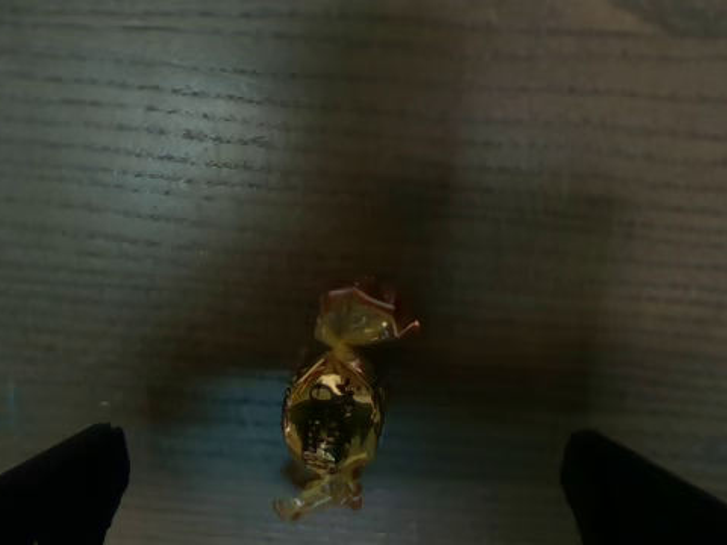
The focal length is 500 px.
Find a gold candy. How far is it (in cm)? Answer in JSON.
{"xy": [333, 401], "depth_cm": 9.6}
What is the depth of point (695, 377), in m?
0.110
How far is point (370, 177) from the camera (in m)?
0.099
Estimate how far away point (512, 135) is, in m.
0.097
